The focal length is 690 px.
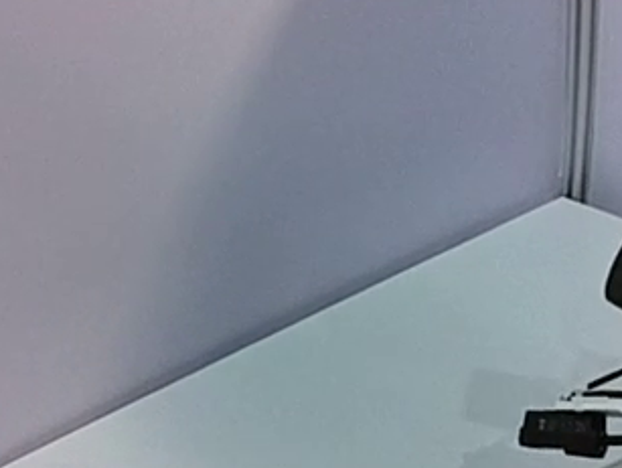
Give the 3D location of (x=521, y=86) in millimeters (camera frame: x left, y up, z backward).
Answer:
(-258, 189, -823)

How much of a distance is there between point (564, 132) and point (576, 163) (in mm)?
55

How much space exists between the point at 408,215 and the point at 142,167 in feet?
1.073

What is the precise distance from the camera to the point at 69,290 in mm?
541

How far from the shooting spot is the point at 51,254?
20.59 inches

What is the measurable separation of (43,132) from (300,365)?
12.05 inches

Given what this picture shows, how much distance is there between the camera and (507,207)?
0.877 m

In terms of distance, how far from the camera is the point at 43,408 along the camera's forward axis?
55.3 cm

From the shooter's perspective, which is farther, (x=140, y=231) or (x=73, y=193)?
(x=140, y=231)

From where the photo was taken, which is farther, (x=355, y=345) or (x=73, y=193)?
(x=355, y=345)

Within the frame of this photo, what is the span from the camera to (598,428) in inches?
14.77

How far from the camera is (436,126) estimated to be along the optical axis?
0.751 m

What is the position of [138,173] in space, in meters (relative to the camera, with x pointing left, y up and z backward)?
(0.140, 0.051, -0.553)

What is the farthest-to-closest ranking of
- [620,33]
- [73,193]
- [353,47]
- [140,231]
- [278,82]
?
[620,33] → [353,47] → [278,82] → [140,231] → [73,193]

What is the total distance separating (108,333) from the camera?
1.891ft

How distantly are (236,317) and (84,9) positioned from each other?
0.319m

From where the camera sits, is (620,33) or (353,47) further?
(620,33)

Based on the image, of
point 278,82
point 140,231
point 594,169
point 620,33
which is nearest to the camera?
point 140,231

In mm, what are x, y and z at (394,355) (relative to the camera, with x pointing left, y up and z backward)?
(-76, -112, -626)

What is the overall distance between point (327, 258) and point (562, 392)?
27.5cm

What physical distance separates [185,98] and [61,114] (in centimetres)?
10.6

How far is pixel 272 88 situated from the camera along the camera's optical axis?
0.608m

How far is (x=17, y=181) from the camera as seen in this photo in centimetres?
49.0
